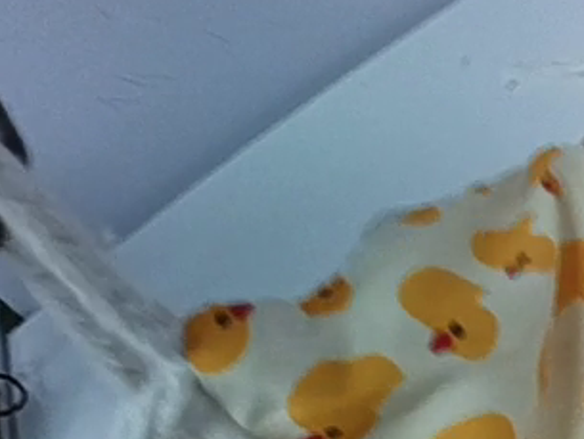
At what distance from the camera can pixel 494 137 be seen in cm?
47.2

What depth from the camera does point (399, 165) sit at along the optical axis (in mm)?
501

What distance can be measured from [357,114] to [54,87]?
0.266m

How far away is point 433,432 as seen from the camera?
9.7 centimetres

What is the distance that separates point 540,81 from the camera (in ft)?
1.603

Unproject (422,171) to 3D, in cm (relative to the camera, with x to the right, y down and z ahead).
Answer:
(9.7, -3.6, 48.5)

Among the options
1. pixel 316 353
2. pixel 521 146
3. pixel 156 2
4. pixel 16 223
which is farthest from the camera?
pixel 156 2

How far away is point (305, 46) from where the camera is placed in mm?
604

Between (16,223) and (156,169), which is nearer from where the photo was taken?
(16,223)

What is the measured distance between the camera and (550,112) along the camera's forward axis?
0.462 m

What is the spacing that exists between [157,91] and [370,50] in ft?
0.682

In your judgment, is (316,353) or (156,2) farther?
(156,2)

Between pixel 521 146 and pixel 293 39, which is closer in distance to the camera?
pixel 521 146

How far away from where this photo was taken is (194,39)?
22.22 inches

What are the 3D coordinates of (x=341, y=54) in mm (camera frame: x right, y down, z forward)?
(46, -158, 619)

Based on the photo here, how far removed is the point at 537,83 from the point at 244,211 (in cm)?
26.3

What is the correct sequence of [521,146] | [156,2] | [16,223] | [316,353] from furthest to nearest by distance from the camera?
[156,2], [521,146], [316,353], [16,223]

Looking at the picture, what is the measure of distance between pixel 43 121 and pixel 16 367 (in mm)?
227

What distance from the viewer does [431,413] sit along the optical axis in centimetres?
9.9

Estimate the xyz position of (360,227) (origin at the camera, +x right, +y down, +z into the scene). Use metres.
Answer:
(0.050, 0.006, 0.478)

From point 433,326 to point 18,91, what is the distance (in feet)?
1.699

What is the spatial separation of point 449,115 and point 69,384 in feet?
1.259

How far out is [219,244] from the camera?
1.794ft
